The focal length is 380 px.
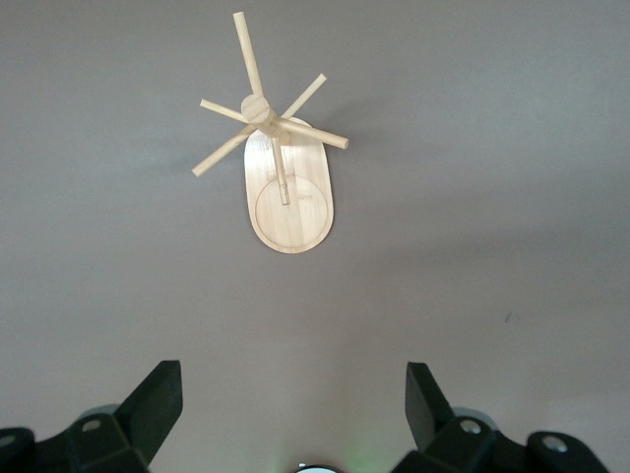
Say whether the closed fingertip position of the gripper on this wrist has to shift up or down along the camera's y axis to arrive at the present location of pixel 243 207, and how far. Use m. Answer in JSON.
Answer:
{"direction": "up", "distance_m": 0.117}

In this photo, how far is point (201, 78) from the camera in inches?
23.44

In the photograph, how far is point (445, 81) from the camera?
1.969ft

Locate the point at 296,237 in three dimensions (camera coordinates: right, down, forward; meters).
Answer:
(-0.035, -0.005, 0.634)

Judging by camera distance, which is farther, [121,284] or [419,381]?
[121,284]

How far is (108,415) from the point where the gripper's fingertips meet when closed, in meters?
0.075

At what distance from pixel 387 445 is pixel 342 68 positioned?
2.208 feet

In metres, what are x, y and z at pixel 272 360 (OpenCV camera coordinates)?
(-0.082, 0.213, 0.681)

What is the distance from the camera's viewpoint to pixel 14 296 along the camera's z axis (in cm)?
65.2

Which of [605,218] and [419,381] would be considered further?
[605,218]

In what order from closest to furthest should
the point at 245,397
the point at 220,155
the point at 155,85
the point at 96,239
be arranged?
the point at 220,155
the point at 155,85
the point at 96,239
the point at 245,397

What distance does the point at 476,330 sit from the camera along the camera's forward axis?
675mm

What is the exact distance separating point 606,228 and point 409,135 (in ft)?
1.239

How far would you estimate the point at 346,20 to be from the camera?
0.583m

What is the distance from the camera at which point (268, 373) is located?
2.248 ft

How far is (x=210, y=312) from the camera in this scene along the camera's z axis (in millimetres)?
664

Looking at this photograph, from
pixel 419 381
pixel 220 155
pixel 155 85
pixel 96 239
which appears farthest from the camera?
pixel 96 239

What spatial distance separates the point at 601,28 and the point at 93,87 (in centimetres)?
80.0

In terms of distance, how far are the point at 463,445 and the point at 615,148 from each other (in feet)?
2.370

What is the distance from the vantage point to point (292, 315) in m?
0.666

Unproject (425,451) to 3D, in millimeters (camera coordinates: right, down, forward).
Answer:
(26, 51, 91)

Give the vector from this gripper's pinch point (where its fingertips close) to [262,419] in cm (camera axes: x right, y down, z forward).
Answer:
(-9.3, 26.7, 53.7)

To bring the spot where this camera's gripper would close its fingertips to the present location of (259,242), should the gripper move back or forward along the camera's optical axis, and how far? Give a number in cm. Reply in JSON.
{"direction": "forward", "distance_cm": 47.8}

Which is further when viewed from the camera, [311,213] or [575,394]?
[575,394]

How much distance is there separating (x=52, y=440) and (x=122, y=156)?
59.5cm

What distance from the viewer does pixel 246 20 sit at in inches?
22.89

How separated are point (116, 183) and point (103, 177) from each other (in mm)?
22
